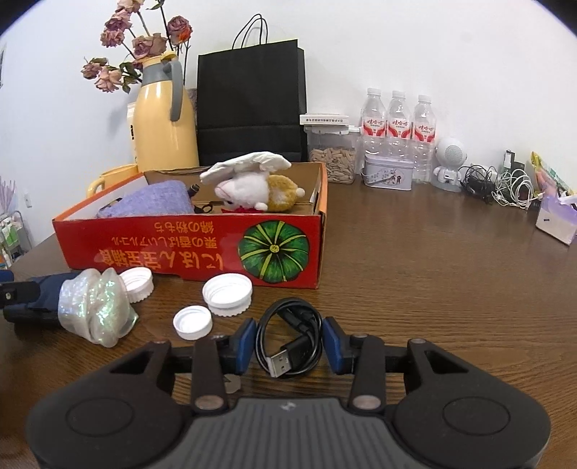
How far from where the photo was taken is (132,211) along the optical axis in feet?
0.91

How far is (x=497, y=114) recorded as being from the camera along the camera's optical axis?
1.559 ft

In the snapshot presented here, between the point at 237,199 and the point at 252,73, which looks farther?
the point at 252,73

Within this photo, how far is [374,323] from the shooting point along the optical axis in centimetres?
19.8

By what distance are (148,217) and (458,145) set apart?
0.65 metres

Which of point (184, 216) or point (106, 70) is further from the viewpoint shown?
point (106, 70)

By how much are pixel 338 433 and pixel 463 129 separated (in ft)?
2.48

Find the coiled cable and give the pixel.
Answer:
(291, 341)

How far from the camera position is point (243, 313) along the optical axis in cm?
21.0

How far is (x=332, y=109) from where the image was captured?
0.59m

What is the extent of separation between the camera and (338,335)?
0.11 m

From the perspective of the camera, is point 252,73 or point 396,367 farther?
point 252,73

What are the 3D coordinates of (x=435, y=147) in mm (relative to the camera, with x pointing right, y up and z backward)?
(355, 276, -541)

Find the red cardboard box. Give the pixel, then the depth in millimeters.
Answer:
(202, 245), 223 millimeters

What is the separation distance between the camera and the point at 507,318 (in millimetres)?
186

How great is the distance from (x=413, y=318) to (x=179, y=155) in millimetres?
506

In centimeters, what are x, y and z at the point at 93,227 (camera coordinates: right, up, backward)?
(-20.5, 3.5, -22.5)

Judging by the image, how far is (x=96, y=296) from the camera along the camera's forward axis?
159 millimetres
